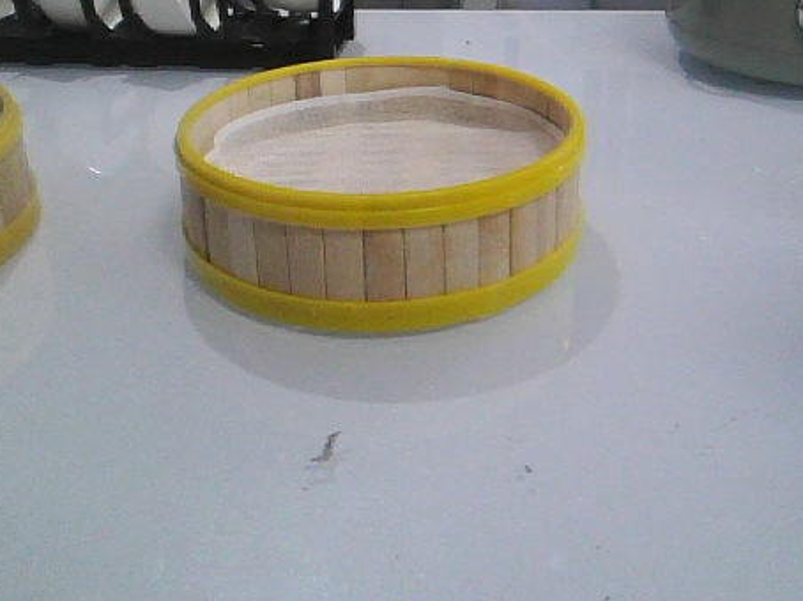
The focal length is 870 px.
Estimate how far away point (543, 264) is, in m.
0.426
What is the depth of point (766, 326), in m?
0.412
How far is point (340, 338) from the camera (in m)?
0.401
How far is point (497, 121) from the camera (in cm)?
55.4
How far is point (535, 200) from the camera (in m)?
0.410
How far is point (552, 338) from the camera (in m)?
0.404
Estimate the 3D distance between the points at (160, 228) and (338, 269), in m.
0.163
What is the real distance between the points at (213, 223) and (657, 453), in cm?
22.4
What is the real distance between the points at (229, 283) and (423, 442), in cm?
13.1
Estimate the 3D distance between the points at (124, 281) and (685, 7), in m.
0.502
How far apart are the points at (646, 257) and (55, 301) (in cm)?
30.7
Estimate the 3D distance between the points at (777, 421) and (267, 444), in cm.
20.3
